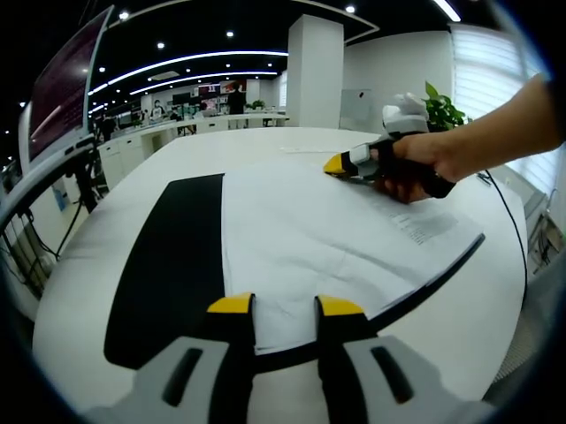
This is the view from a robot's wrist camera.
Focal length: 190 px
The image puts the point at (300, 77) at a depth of 221.9 cm.
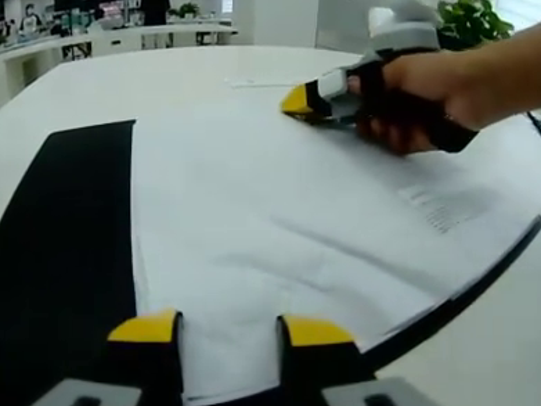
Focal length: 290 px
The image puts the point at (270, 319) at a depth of 12.4 cm.
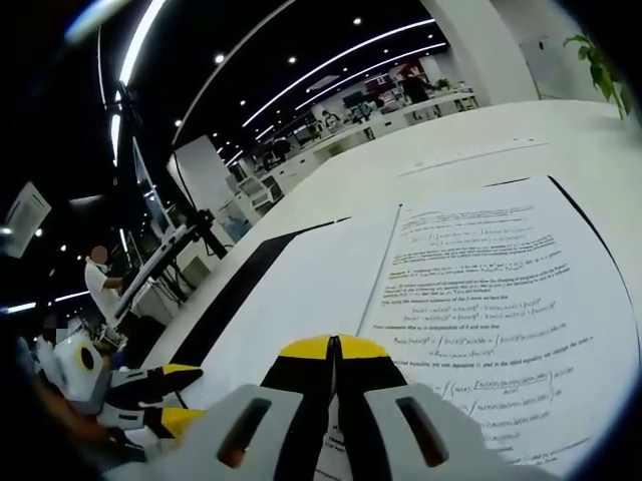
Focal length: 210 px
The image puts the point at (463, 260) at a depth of 12.6 cm.
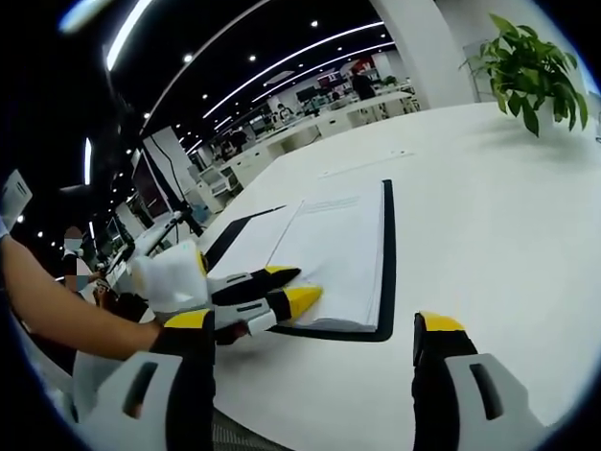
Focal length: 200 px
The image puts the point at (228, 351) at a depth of 22.3 cm.
